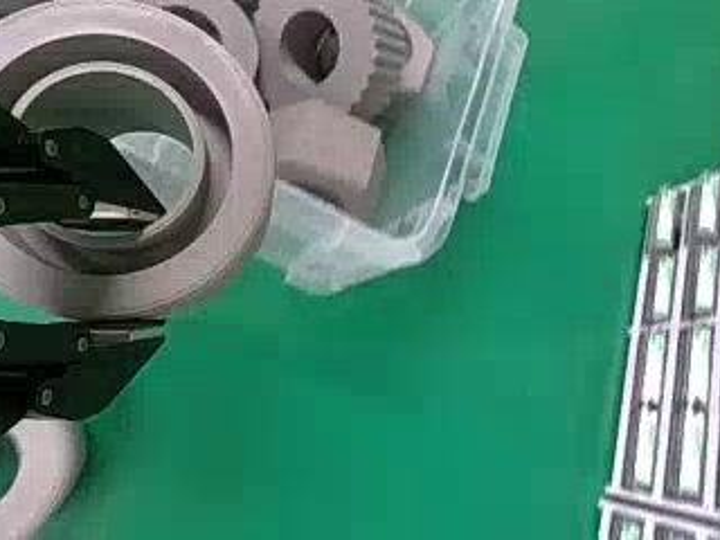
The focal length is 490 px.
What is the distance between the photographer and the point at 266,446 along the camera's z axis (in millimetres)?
344

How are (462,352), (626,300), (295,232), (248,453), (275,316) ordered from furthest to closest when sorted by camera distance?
(626,300), (462,352), (275,316), (248,453), (295,232)

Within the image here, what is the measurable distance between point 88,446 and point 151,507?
56mm

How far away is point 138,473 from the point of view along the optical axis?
0.310 m

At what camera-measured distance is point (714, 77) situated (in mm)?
666

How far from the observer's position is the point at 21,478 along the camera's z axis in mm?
245

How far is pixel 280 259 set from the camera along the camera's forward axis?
1.145 feet

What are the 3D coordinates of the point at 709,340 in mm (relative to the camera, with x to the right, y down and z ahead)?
(306, 62, 419)

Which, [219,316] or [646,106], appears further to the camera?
[646,106]

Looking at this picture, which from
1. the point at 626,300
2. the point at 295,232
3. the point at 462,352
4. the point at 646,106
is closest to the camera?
the point at 295,232

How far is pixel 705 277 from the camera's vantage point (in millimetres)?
448

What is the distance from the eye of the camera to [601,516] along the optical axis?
43.5cm

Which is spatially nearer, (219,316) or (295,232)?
(295,232)

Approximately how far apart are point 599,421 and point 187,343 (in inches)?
15.14

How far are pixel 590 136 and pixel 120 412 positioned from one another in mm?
537

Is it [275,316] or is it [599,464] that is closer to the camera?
[275,316]

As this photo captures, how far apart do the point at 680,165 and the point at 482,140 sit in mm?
437

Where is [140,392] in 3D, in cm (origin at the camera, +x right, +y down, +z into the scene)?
(-14.6, 8.1, 32.1)

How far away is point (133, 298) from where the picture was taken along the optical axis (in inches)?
5.65

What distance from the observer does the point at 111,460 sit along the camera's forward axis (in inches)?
12.05

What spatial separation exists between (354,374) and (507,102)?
22.6cm

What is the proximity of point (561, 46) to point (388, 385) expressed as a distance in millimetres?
449

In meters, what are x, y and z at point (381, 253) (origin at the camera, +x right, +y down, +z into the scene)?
(0.011, -0.009, 0.256)
